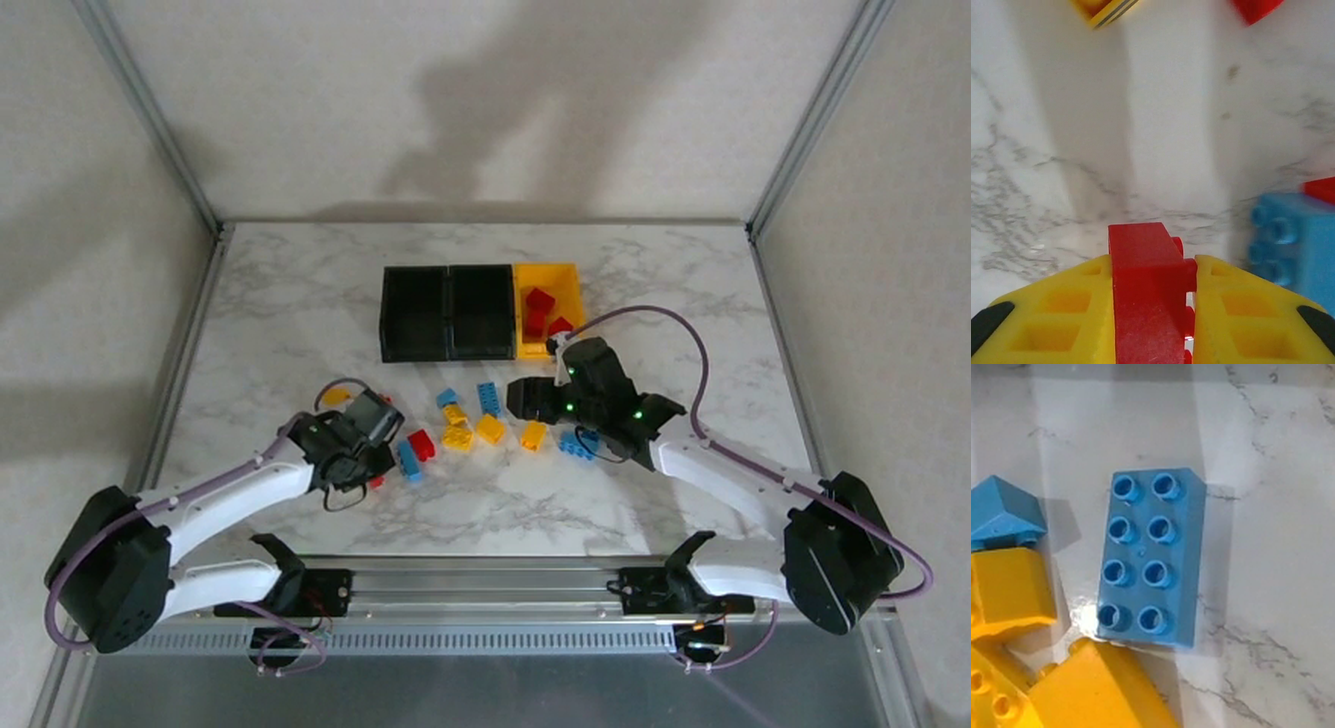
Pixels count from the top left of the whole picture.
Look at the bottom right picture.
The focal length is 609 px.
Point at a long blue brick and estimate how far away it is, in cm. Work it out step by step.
Location: (1150, 555)
Endpoints: (1143, 644), (1159, 469)
Span in the image = sqrt((1159 - 1143)**2 + (644 - 469)**2) = 176 px
Real span ~ 6.2 cm
Depth = focal length * real span / span in the image = 609 * 6.2 / 176 = 21.5 cm
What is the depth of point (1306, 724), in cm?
19.5
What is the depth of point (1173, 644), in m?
0.206
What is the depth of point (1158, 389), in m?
0.256
